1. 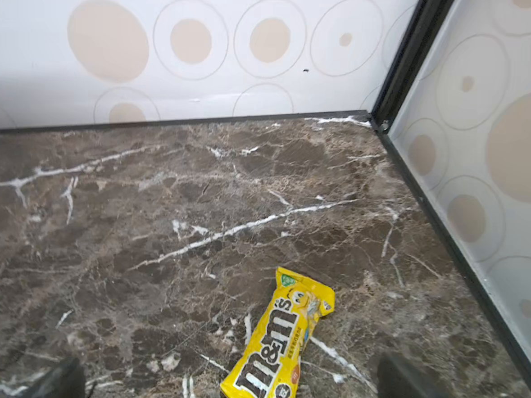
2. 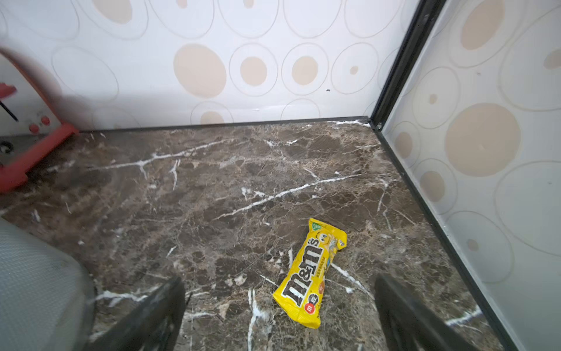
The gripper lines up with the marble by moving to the left.
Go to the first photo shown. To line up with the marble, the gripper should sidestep left.
